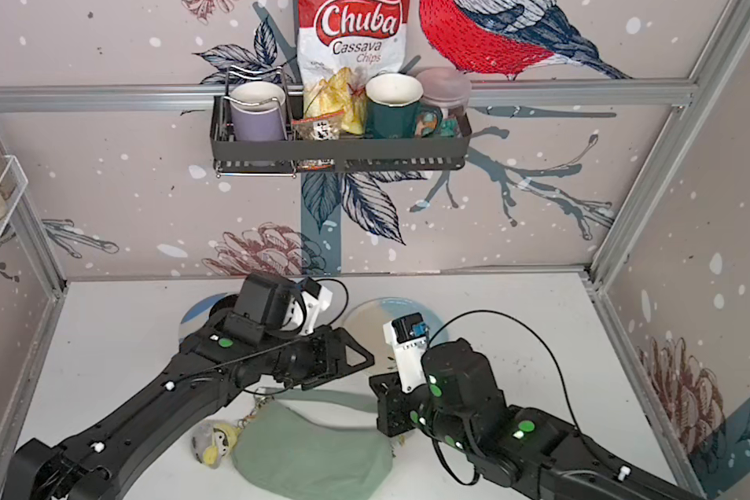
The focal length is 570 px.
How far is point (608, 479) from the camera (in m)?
0.512
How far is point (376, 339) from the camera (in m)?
1.125
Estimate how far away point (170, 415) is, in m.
0.541
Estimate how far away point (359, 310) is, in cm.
117.0
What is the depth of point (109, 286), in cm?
124.8
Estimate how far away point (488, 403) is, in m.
0.602
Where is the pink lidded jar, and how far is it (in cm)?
(447, 90), 86.0 cm
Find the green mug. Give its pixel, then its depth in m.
(395, 104), 0.812 m
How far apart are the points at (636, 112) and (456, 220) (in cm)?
36.7
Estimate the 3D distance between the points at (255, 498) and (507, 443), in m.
0.479
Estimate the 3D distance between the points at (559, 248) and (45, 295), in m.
1.135
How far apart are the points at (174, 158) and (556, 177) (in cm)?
74.9
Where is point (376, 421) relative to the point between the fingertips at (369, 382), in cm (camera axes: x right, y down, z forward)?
-0.1, 4.2, -7.9
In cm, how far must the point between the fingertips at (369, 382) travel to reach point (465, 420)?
22.2
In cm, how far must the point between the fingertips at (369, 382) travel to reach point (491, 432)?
22.4
